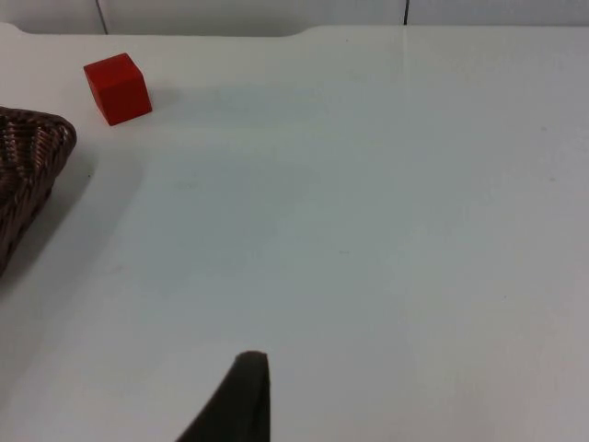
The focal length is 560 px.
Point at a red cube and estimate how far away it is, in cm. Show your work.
Position in the image: (118, 87)
Opposite edges: (108, 58), (129, 119)
Span in pixels = sqrt((129 - 108)^2 + (119 - 58)^2) = 65 px
Real span: about 6.6 cm
Depth = focal length * real span / span in pixels = 560 * 6.6 / 65 = 56.9 cm
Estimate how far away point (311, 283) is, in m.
0.468
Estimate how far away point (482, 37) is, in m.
0.701
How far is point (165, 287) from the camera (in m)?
0.469
